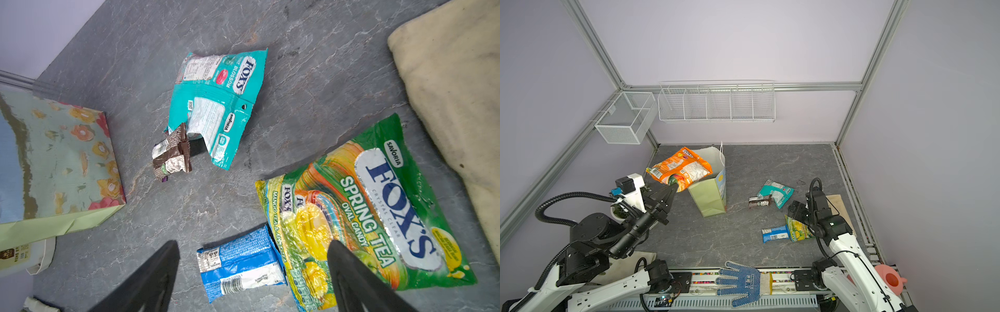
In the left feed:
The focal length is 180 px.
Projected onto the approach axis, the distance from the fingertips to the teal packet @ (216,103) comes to 5.3 in.
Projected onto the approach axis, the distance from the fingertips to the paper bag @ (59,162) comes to 7.1 in.
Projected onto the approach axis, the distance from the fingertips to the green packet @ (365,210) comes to 1.9 in.
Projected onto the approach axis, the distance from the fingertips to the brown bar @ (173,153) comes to 5.4 in.
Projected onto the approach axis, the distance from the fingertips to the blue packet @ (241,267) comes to 2.6 in.
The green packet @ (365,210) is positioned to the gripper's right.
